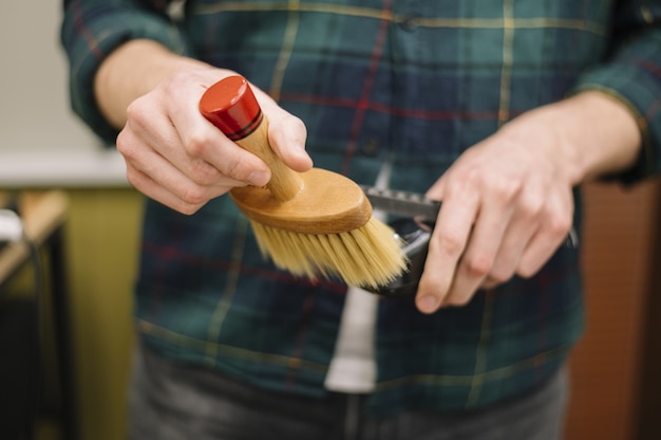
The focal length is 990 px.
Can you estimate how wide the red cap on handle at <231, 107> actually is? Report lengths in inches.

1.3 inches

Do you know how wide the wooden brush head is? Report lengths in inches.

1.5 inches

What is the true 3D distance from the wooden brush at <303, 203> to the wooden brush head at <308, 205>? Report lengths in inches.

0.2 inches

